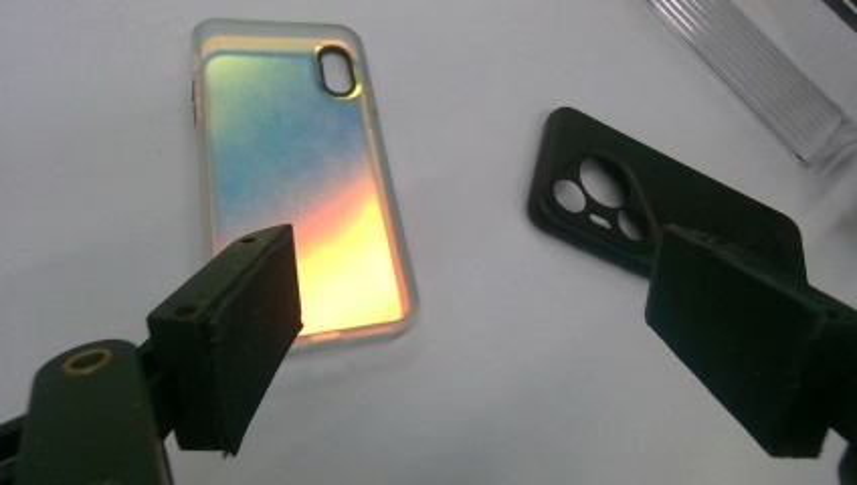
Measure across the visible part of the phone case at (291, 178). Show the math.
True size ≈ 7.5 cm
Edges: (207, 190), (387, 165)
Apparent size = √((387 - 207)² + (190 - 165)²) = 182 px
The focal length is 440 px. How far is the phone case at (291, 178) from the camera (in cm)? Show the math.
Distance = focal length · true size / apparent size = 440 · 7.5 / 182 = 18.1 cm
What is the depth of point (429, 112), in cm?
21.9
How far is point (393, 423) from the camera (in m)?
0.16
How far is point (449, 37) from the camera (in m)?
0.24
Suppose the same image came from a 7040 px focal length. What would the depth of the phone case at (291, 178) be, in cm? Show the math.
Distance = focal length · true size / apparent size = 7040 · 7.5 / 182 = 290.1 cm
